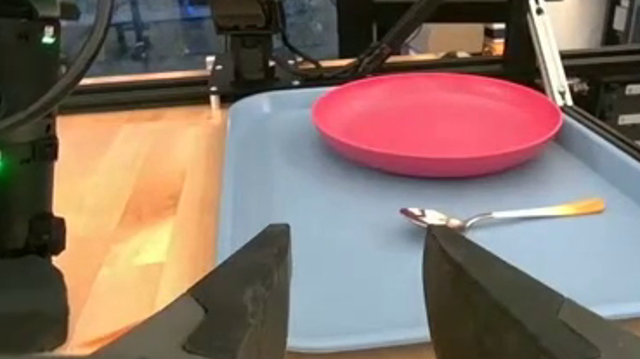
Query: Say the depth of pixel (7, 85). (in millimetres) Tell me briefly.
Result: The estimated depth of pixel (7, 85) from the camera is 230mm.
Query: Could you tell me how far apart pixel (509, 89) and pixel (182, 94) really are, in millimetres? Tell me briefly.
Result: Pixel (509, 89) and pixel (182, 94) sit about 410mm from each other.
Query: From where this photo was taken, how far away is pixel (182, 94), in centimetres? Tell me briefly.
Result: Along the camera's viewing axis, pixel (182, 94) is 74.1cm out.
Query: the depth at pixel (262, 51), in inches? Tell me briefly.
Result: Pixel (262, 51) has a depth from the camera of 28.2in.
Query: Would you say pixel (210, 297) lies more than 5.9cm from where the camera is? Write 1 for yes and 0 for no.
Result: 1
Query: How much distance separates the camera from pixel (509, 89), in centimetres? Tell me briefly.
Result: From the lens, pixel (509, 89) is about 62.5cm away.
